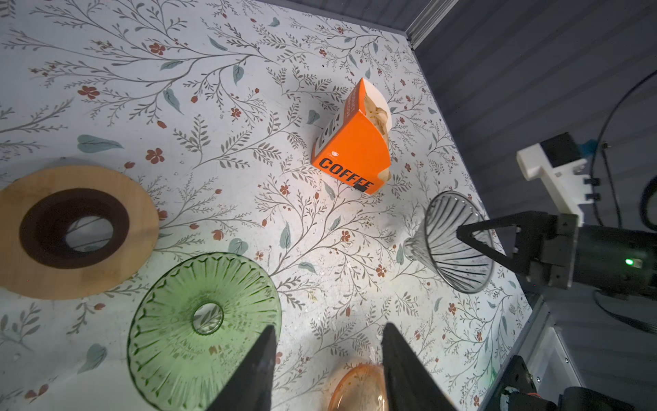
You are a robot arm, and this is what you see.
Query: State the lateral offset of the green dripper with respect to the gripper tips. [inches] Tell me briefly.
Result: From here, 4.7 inches to the left.
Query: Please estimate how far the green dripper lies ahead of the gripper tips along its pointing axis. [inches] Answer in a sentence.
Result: It's 3.7 inches.
